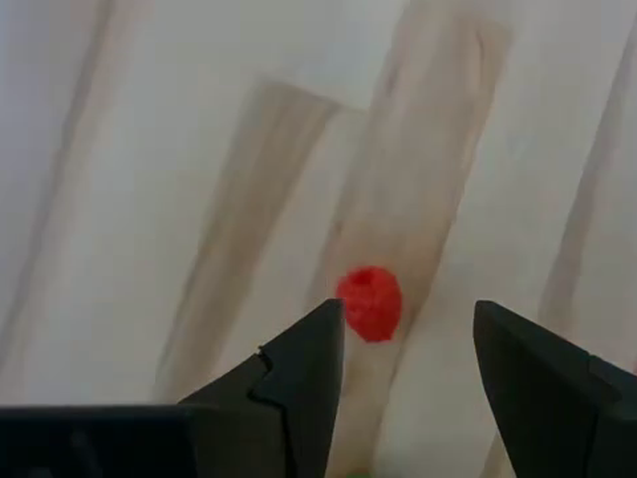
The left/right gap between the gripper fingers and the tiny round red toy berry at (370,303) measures 10 millimetres left.
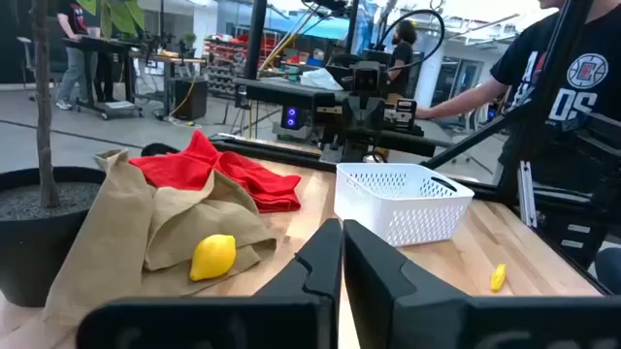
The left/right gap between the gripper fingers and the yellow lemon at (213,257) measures 114 millimetres left.
